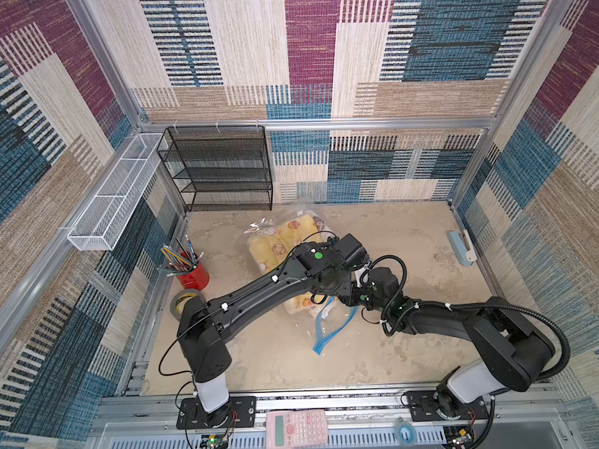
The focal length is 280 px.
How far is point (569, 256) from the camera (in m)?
0.72
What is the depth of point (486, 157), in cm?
104.2
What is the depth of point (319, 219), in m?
1.10
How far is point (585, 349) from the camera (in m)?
0.69
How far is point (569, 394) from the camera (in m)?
0.74
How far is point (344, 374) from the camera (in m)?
0.81
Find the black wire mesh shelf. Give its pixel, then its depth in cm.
(210, 166), 111.5 cm
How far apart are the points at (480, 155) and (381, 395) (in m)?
0.90
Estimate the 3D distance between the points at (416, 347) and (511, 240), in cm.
47.1
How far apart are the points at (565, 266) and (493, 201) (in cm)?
34.1
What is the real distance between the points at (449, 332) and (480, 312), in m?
0.08
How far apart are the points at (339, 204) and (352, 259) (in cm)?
68.8
